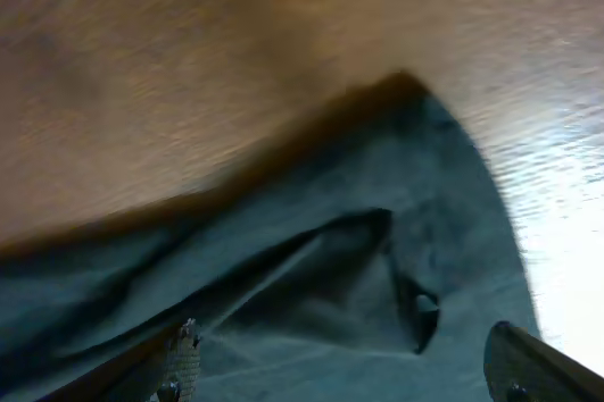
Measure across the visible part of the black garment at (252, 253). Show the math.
Physical size ~ 22.7 cm
Edges: (38, 254), (518, 252)
Size in the image = sqrt((518 - 38)**2 + (254 - 252)**2) = 480 px
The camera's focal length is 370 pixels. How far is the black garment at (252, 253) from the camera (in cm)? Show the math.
Distance = focal length * physical size / size in the image = 370 * 22.7 / 480 = 17.5 cm
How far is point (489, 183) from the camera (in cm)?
14.9
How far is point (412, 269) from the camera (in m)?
0.168
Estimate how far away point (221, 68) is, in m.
0.130
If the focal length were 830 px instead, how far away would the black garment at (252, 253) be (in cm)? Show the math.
Distance = focal length * physical size / size in the image = 830 * 22.7 / 480 = 39.3 cm
